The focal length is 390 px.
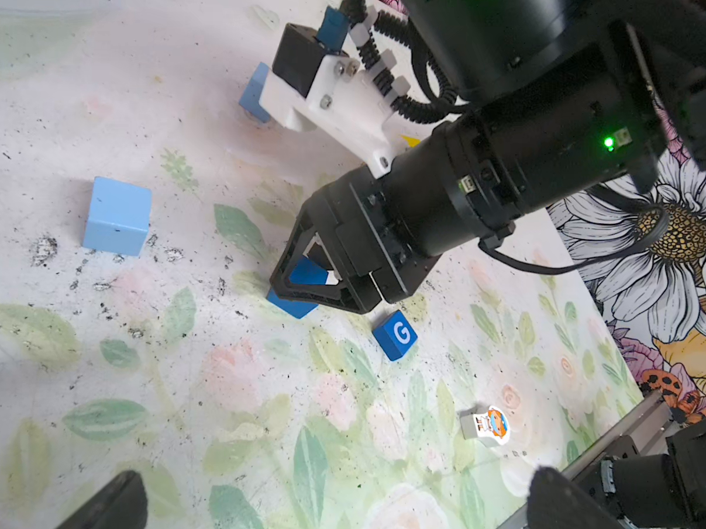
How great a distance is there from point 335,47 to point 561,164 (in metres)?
0.130

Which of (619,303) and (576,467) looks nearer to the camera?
(576,467)

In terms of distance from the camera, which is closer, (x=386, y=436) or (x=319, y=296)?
(x=319, y=296)

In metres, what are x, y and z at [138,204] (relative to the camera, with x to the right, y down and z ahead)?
(-0.127, -0.033, 0.229)

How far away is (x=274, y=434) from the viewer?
0.818 feet

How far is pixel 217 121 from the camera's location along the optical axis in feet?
1.109

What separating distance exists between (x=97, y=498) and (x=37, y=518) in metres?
0.140

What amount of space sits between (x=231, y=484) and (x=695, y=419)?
75.7 centimetres

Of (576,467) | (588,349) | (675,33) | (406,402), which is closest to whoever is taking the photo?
(675,33)

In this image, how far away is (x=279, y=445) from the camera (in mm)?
248

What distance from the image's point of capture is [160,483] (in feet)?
0.663

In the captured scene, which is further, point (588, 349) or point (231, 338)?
point (588, 349)

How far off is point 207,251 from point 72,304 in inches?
3.45

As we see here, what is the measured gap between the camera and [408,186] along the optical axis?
0.207 meters

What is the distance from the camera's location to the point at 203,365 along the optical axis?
0.241 meters

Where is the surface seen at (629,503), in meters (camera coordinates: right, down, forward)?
(0.284, 0.230, 0.413)

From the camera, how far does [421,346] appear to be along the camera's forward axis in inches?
14.54

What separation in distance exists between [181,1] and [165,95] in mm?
126

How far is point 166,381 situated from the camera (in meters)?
0.225

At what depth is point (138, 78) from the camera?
307 millimetres

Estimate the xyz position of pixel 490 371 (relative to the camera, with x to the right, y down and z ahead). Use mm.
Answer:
(143, 105, 417)

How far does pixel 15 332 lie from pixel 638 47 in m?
0.301

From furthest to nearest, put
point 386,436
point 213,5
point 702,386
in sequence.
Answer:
point 702,386 → point 213,5 → point 386,436
